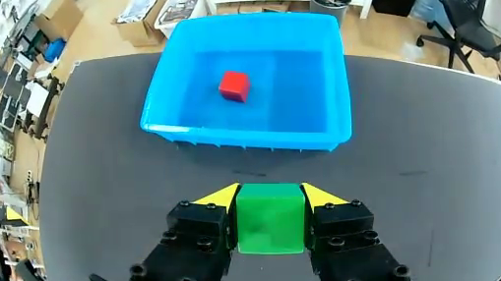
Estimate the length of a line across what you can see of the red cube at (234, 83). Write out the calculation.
Real span ≈ 3.5 cm
Opposite edges: (231, 99), (237, 72)
Span in pixels = √((237 − 231)² + (99 − 72)²) = 28 px
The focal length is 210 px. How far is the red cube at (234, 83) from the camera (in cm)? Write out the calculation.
Distance = focal length × real span ÷ span in pixels = 210 × 3.5 ÷ 28 = 26.2 cm
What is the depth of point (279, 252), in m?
0.086
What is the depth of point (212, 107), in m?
0.275
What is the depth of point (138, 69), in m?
0.315
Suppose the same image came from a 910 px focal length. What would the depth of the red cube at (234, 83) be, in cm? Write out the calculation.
Distance = focal length × real span ÷ span in pixels = 910 × 3.5 ÷ 28 = 113.8 cm
